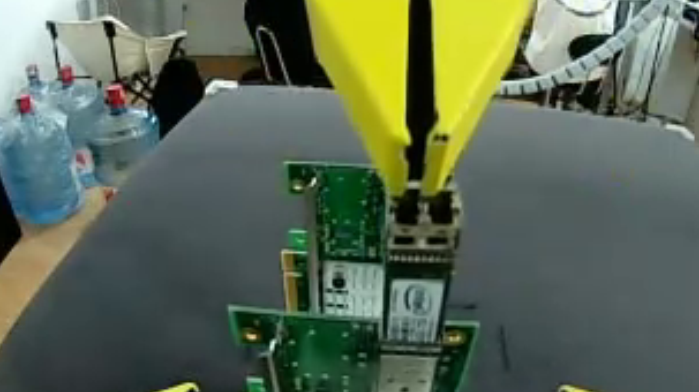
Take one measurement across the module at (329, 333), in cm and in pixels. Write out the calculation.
Real size ≈ 6.6 cm
Endpoints: (231, 310), (466, 367)
Size in the image = √((466 - 231)² + (367 - 310)²) = 242 px
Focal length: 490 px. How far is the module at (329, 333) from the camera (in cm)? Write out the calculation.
Depth = focal length · real size / size in the image = 490 · 6.6 / 242 = 13.4 cm
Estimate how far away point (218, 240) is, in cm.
37.7
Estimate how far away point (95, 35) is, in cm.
165.9
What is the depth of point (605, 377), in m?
0.279
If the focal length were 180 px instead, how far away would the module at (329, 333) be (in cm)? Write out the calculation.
Depth = focal length · real size / size in the image = 180 · 6.6 / 242 = 4.9 cm
